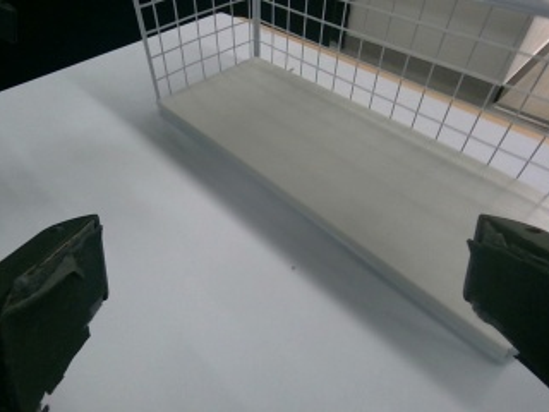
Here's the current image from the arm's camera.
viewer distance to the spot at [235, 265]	29 centimeters
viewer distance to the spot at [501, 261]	8 centimeters
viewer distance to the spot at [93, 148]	38 centimeters
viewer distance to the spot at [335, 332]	25 centimeters
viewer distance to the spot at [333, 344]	25 centimeters
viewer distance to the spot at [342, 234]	29 centimeters
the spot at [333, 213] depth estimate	30 centimeters
